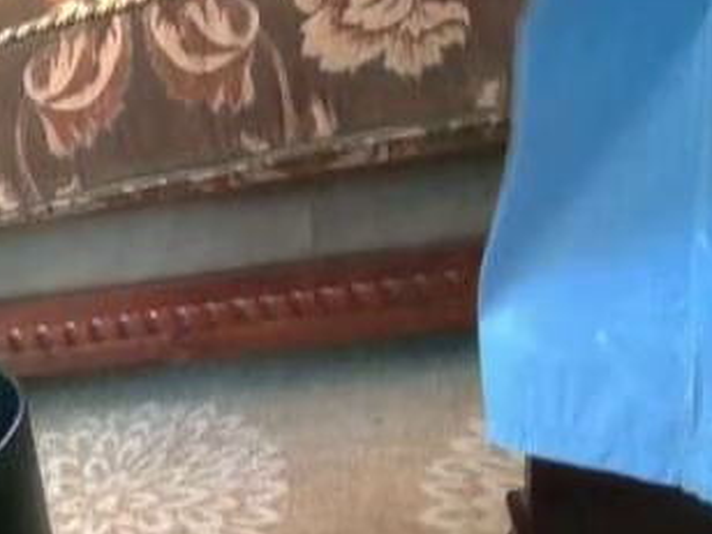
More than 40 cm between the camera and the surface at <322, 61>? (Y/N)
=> Y
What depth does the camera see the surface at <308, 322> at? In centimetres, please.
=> The surface at <308, 322> sits about 99.4 cm away.
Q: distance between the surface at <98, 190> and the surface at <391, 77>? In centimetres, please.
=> It's about 35.7 cm.
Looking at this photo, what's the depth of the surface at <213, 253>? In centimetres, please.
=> That's 98.2 cm.
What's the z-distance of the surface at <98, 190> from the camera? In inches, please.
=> Around 34.7 in.
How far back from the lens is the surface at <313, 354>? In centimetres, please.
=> The depth is 117.2 cm.
